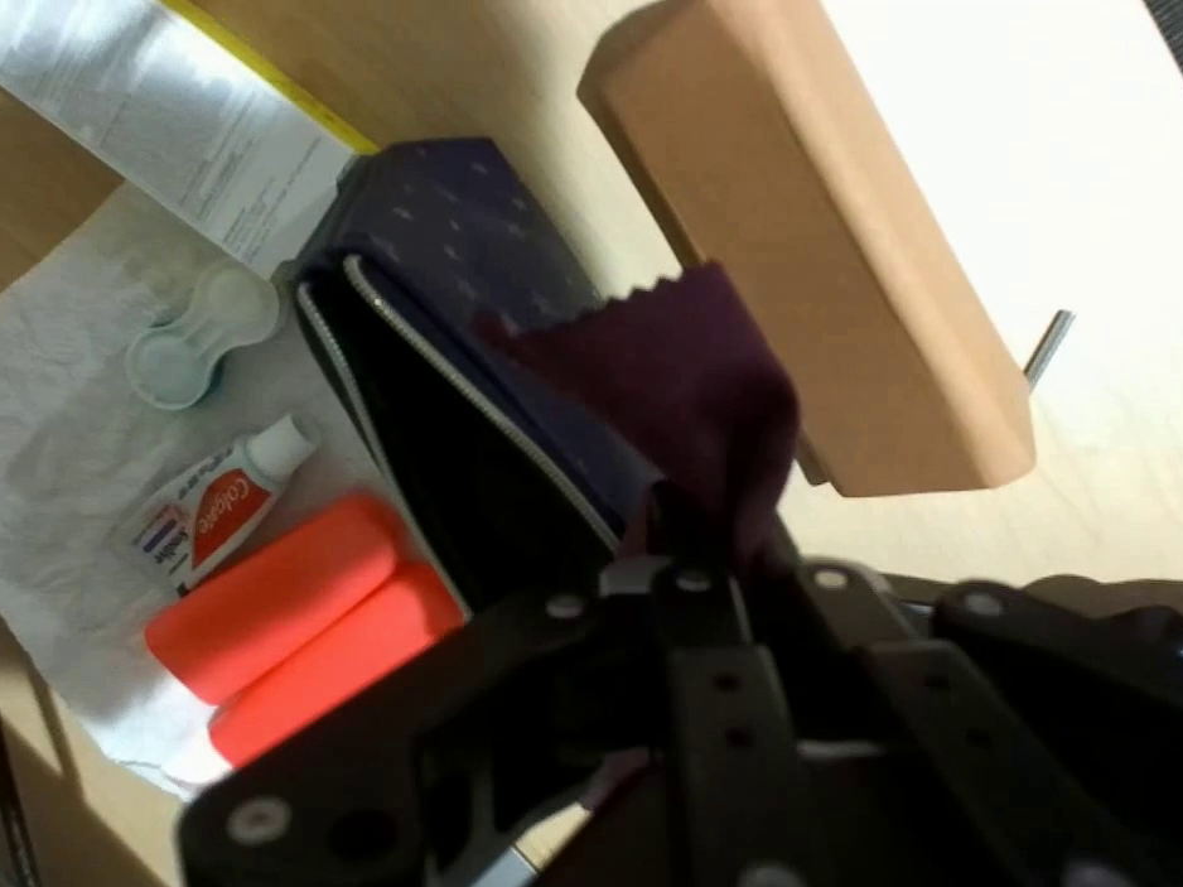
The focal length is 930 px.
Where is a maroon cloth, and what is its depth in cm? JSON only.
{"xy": [665, 361], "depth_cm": 15.2}
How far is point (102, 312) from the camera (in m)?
0.332
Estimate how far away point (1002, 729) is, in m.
0.091
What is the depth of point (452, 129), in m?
0.308
